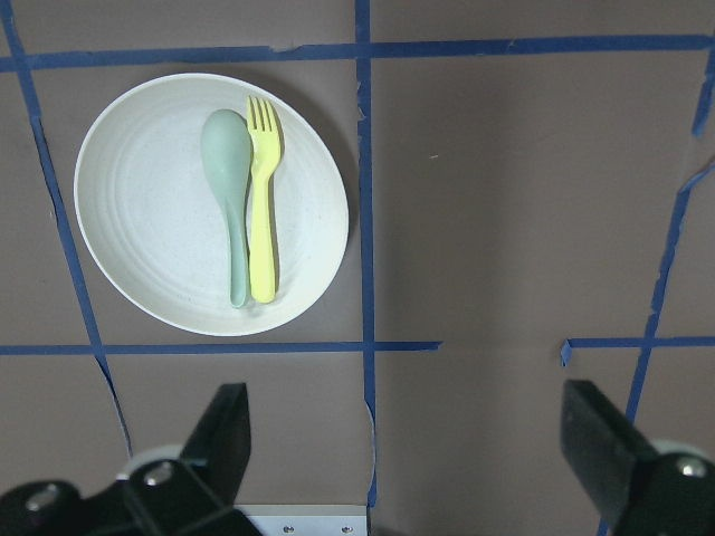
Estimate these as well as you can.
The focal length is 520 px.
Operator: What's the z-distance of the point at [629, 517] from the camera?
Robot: 3.1 in
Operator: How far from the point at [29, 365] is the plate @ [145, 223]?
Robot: 7.6 in
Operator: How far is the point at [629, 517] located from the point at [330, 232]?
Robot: 13.1 in
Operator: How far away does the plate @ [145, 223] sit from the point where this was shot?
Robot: 15.9 in
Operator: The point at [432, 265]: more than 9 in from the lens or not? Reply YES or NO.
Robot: YES
